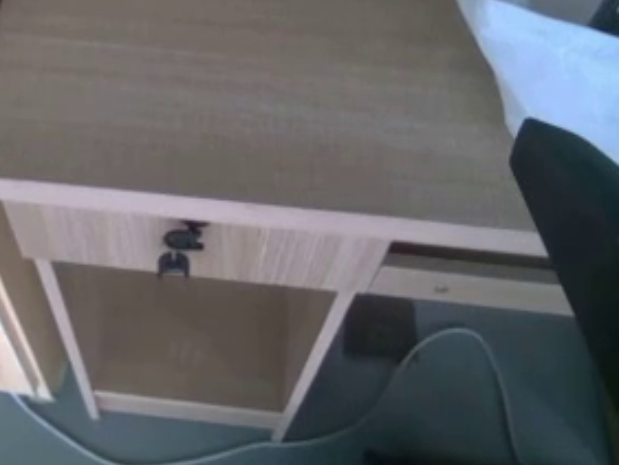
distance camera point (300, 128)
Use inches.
20.3in
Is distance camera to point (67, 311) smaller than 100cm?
Yep
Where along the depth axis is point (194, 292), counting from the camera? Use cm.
105.4cm
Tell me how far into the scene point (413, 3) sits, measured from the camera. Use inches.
23.7in
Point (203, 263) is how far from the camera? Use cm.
58.0cm
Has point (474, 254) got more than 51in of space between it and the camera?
Nope
